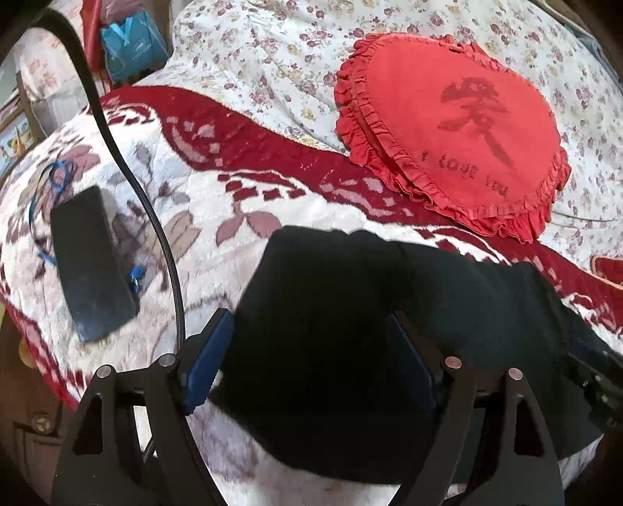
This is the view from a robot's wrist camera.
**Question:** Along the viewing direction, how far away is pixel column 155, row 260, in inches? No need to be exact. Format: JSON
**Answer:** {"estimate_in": 8}

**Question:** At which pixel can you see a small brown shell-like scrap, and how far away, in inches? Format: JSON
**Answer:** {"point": null, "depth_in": null}

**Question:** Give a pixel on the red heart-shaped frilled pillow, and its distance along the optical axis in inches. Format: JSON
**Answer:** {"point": [460, 132], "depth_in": 9}

